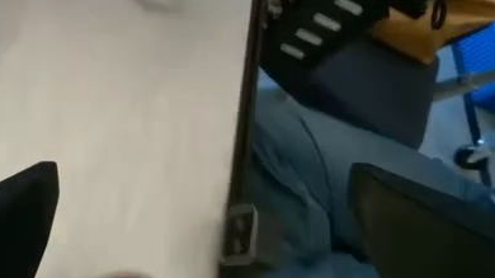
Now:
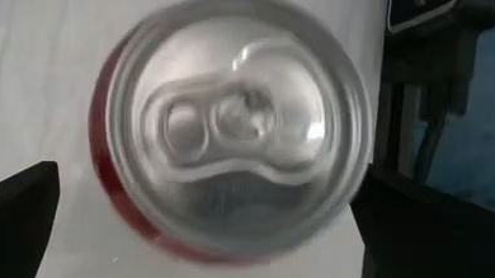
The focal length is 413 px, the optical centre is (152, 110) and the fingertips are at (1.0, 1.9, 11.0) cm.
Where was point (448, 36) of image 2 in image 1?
[249, 271]
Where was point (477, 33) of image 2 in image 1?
[262, 273]
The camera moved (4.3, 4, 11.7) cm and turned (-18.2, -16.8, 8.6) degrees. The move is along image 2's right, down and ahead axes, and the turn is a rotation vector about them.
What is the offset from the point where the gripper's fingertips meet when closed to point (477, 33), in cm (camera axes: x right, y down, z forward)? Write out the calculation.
Same point in image 1: (262, 273)
Lens distortion: small
Corrected for the turn = (262, 273) rotated by (18.2, 16.8, -8.6) degrees = (410, 117)
Shift in y = 117 − 33 = 84 px
Pixels from centre = 117 − 110 = 7 px
Depth = (focal length × move down − pixels from centre × move ahead) ÷ shift = (413 × 4 − 7 × 11.7) ÷ 84 = (1652 − 81.9) ÷ 84 = 1570.1 ÷ 84 = 18.7 cm
Right of the camera ≈ 15.0 cm
Down from the camera ≈ -3.5 cm
Offset = (right, down, depth) − fingertips = (15.0, -3.5, 18.7) − (1.0, 1.9, 11.0) = (14.0, -5.4, 7.7) cm
Between the fingers? no
